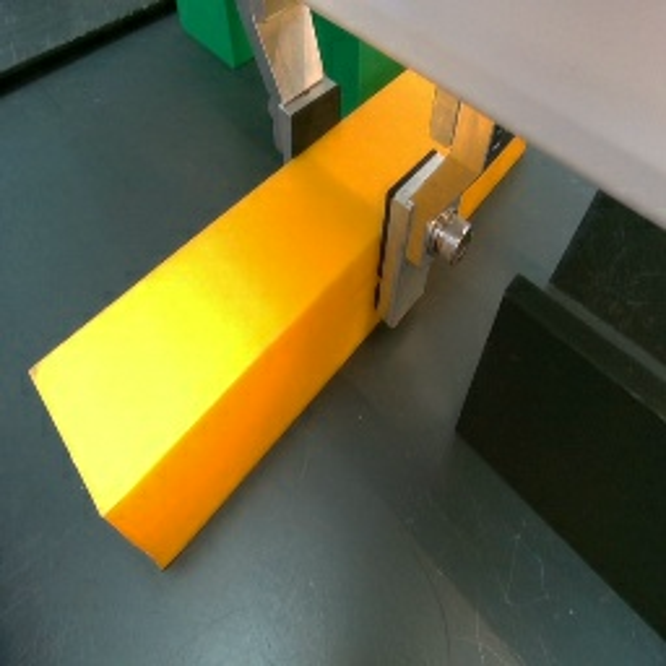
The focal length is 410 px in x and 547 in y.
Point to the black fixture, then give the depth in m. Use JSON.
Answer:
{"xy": [589, 448], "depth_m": 0.091}

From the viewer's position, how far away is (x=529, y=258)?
6.39 inches

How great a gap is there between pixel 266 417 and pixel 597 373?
0.258 feet

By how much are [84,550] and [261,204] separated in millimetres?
90

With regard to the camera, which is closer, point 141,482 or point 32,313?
point 141,482

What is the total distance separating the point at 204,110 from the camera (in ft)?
0.71

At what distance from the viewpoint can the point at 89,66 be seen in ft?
0.80

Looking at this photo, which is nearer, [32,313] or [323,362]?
[323,362]

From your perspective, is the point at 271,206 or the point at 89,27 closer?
the point at 271,206

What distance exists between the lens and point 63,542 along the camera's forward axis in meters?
0.12

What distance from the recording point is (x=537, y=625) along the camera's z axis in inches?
4.05

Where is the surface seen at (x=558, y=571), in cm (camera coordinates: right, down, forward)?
(6.3, 4.8, 10.9)

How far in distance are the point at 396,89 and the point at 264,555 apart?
0.13m

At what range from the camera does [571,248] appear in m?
0.14

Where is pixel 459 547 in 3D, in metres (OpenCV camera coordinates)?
(0.037, 0.044, 0.112)

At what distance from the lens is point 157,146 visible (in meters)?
0.20

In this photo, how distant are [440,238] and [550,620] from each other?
0.08 m

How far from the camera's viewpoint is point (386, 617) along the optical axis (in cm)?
10.5
